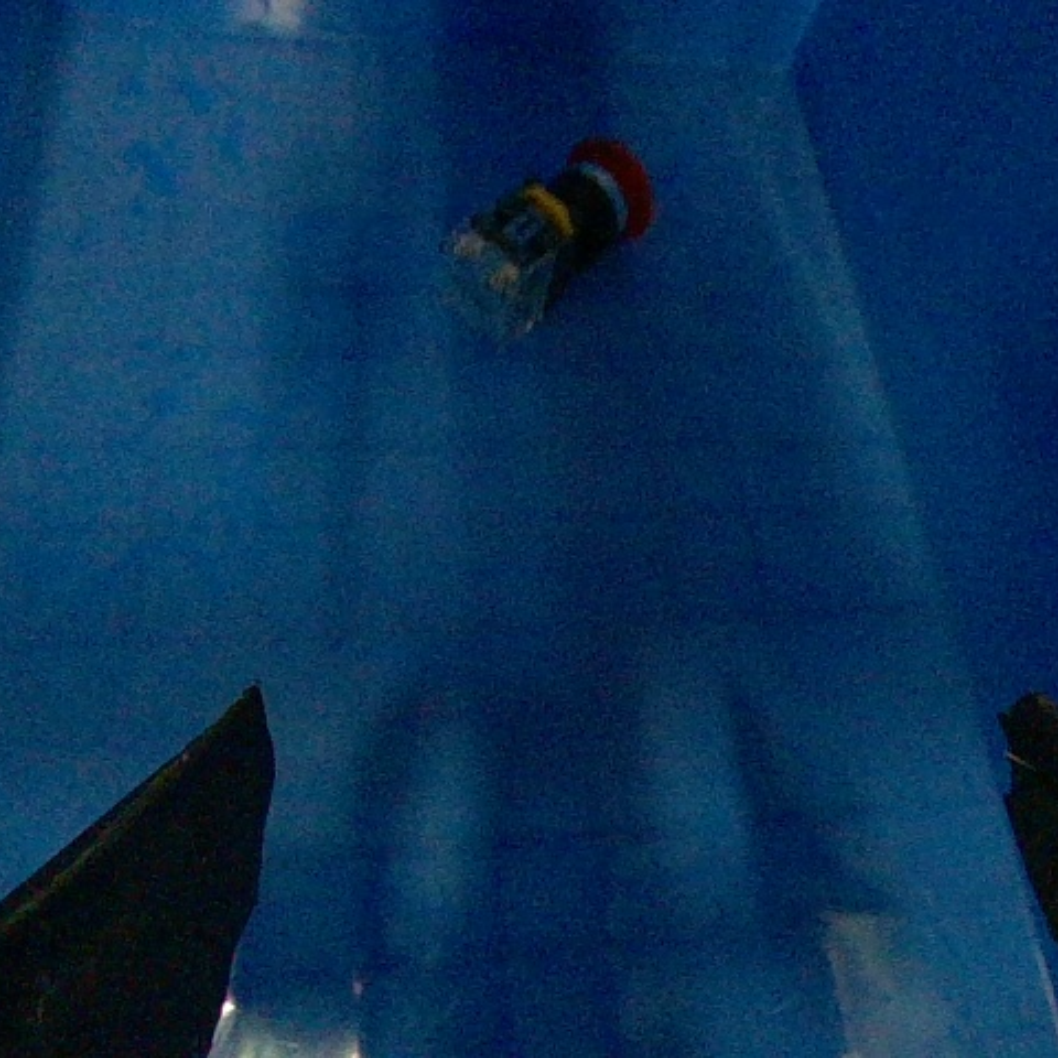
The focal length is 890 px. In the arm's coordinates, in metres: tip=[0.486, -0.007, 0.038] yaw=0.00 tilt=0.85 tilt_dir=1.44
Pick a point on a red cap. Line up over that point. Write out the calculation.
Red cap: at (611, 155)
Where the gripper would land: (520, 795)
Gap right in the image ≈ 0.034 m
Gap up in the image ≈ 0.208 m
Image right, in the arm's axes = (cos(yaw), sin(yaw)) = (cos(0.00), sin(0.00)) = (1.000, 0.000)
Image up, in the arm's axes = (-sin(yaw), cos(yaw)) = (0.000, 1.000)
Move = gap right × image right + gap up × image up = 0.034 × (1.000, 0.000) + 0.208 × (0.000, 1.000) = (0.034, 0.208) m
Target = tip + move = (0.486, -0.007) + (0.034, 0.208) = (0.520, 0.201) m
Distance to move = √(0.034² + 0.208²) = 0.211 m
Lined up before the move (within 0.02 m)? 0.211 ≥ 0.02, so no
